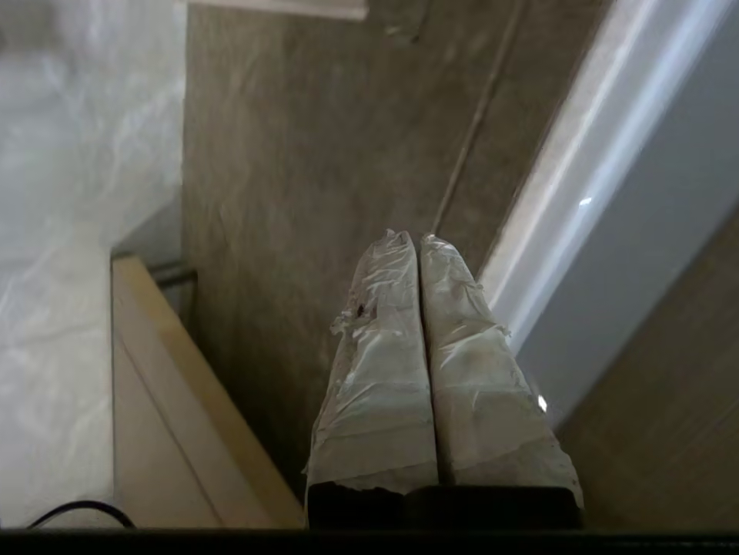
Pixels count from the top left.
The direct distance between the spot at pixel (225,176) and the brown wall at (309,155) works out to 8.7 inches.
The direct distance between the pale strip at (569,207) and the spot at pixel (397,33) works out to 8.2 inches.
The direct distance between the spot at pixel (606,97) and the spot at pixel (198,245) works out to 27.9 inches.
